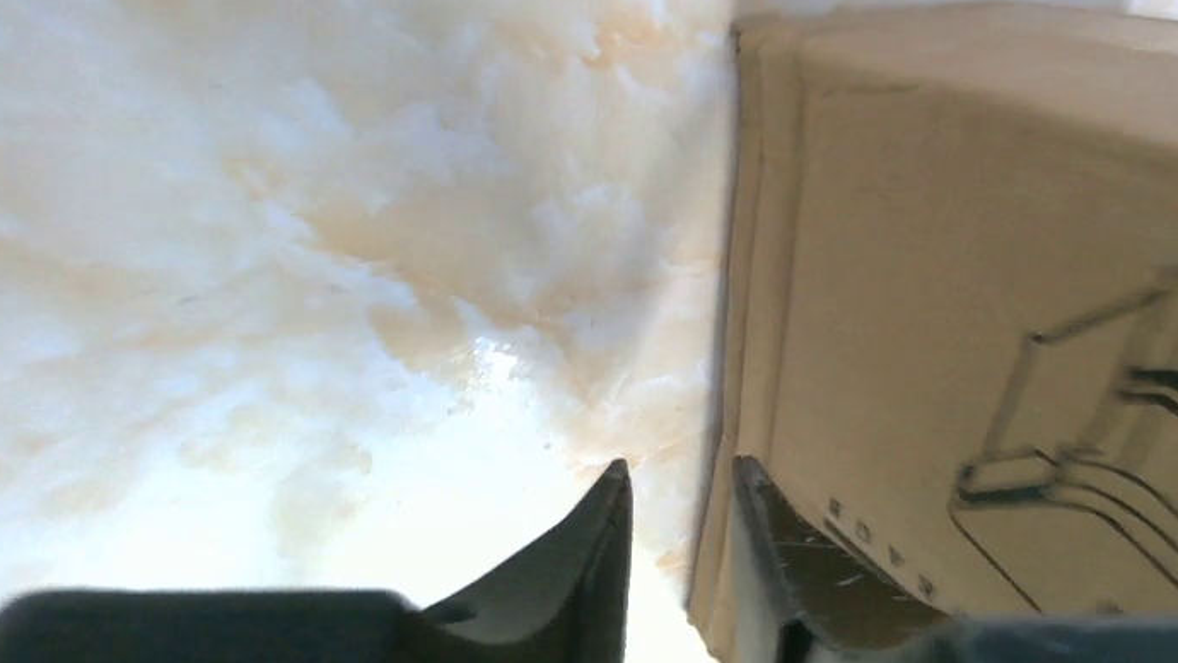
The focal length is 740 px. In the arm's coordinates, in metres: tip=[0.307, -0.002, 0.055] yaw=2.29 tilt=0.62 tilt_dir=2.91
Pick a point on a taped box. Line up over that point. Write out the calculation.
Taped box: pixel (1062, 385)
Where the gripper would land: (598, 381)
Error right in the picture ≈ 0.032 m
Error up in the picture ≈ 0.038 m
Picture right, in the arm's axes = (cos(yaw), sin(yaw)) = (cos(2.29), sin(2.29)) = (-0.659, 0.752)
Picture up, in the arm's axes = (-sin(yaw), cos(yaw)) = (-0.752, -0.659)
Move = error right · picture right + error up · picture up = 0.032 · (-0.659, 0.752) + 0.038 · (-0.752, -0.659) = (-0.050, -0.001) m
Target = tip + move = (0.307, -0.002) + (-0.050, -0.001) = (0.257, -0.003) m
Distance to move = √((-0.050)² + (-0.001)²) = 0.050 m
Already lined up (within 0.02 m)? 0.050 ≥ 0.02, so no
